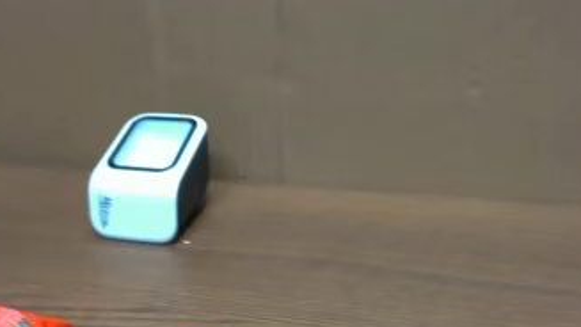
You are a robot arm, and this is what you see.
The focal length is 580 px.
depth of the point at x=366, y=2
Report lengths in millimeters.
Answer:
about 572 mm
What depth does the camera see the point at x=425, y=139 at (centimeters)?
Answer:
about 60.3 cm
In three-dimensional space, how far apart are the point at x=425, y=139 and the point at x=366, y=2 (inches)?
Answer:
about 5.9 in
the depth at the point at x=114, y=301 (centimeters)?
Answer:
about 44.6 cm
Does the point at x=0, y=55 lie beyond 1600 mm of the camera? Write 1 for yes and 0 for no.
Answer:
0
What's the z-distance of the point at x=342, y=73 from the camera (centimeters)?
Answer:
about 60.2 cm
